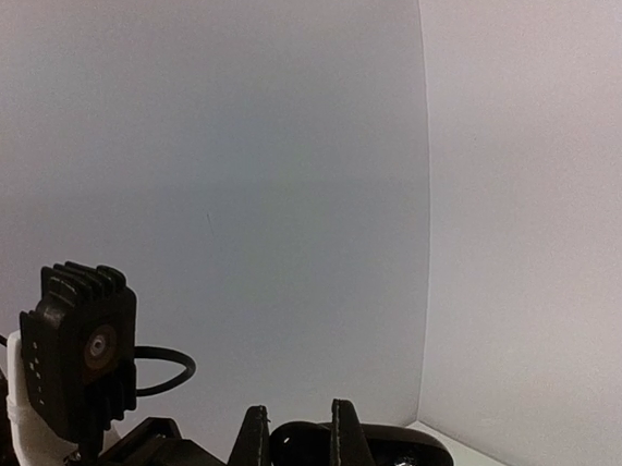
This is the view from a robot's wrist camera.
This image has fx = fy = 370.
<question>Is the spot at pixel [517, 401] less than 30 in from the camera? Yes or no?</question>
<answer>Yes</answer>
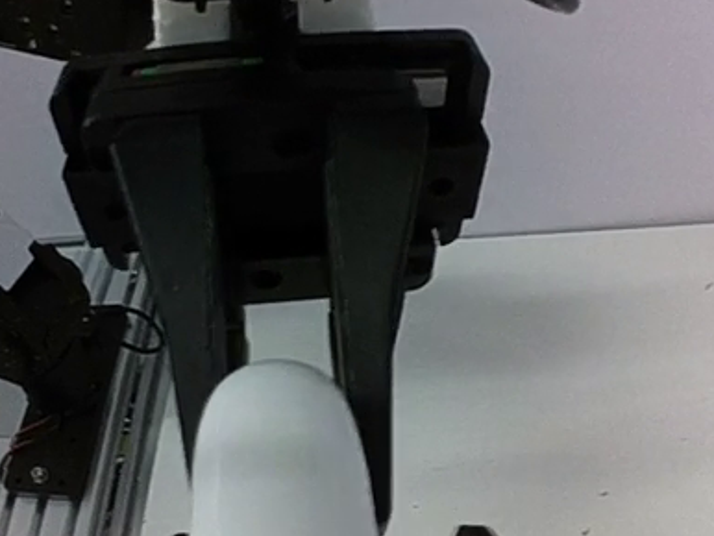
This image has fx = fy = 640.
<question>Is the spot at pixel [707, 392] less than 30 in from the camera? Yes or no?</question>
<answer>Yes</answer>
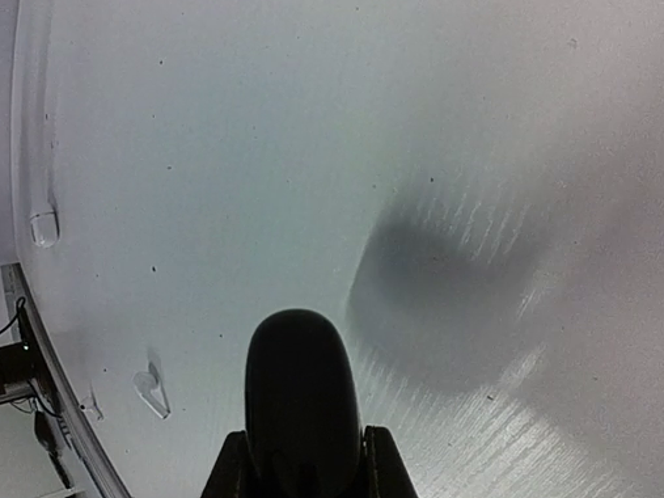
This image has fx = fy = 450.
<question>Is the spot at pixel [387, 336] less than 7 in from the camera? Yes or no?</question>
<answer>Yes</answer>
